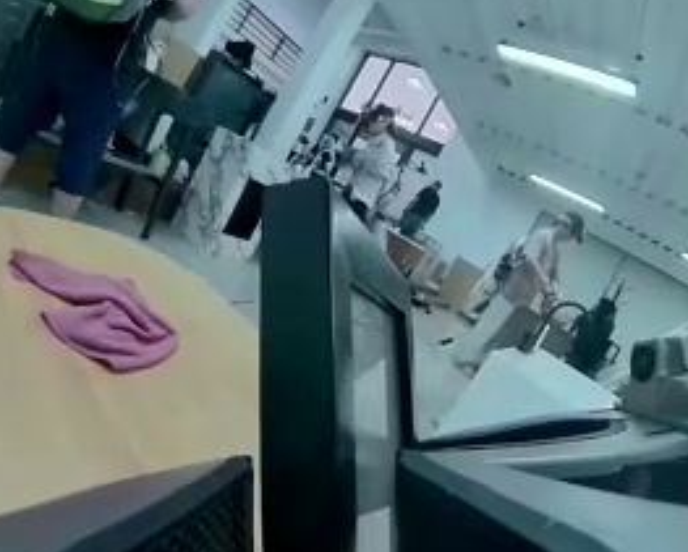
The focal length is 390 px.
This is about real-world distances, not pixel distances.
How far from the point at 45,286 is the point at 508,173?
16.434ft

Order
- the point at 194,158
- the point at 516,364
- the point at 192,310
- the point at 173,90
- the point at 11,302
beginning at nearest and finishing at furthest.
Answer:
the point at 11,302, the point at 192,310, the point at 516,364, the point at 173,90, the point at 194,158

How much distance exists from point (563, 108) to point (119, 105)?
416.2cm

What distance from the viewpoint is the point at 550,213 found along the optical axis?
4.348 m

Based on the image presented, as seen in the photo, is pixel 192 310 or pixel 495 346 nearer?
pixel 192 310

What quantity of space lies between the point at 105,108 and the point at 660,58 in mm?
3436

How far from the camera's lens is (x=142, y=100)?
165.2 cm

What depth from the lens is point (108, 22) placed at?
3.138 feet

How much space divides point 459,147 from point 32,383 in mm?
5248

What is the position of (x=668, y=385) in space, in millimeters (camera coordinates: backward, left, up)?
(-137, -136, -46)

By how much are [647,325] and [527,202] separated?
2153 millimetres

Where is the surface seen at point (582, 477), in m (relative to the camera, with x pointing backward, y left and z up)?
(-0.110, -0.077, -0.065)

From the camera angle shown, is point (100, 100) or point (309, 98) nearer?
point (100, 100)

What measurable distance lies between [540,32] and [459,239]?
2.532 metres

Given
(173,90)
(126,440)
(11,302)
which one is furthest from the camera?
(173,90)

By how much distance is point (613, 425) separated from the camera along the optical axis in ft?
0.472

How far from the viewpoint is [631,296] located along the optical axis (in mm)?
4320

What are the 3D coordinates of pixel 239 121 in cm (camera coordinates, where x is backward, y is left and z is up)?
(-290.3, 81.4, 121.5)

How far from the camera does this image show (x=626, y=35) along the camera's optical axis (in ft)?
7.321

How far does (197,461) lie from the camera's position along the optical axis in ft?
1.011

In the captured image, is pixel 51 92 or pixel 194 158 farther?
pixel 194 158

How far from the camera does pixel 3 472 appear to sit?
0.620 feet

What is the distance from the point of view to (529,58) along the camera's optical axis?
2.765m
